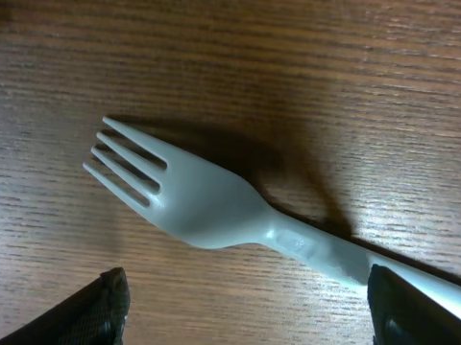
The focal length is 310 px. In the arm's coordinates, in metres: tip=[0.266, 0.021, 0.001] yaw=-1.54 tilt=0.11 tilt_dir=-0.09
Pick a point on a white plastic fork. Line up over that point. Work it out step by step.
White plastic fork: pixel (207, 207)
Spot straight below the gripper: (239, 260)
Error right in the picture ≈ -0.009 m
Error up in the picture ≈ 0.025 m
Picture right, in the arm's axes = (cos(yaw), sin(yaw)) = (cos(-1.54), sin(-1.54)) = (0.031, -1.000)
Picture up, in the arm's axes = (-sin(yaw), cos(yaw)) = (1.000, 0.031)
Move = error right × picture right + error up × picture up = -0.009 × (0.031, -1.000) + 0.025 × (1.000, 0.031) = (0.025, 0.010) m
New position = tip + move = (0.266, 0.021) + (0.025, 0.010) = (0.291, 0.031) m
Length of the move = √(0.025² + 0.010²) = 0.027 m
Lined up to begin with (within 0.02 m)? 0.027 ≥ 0.02, so no
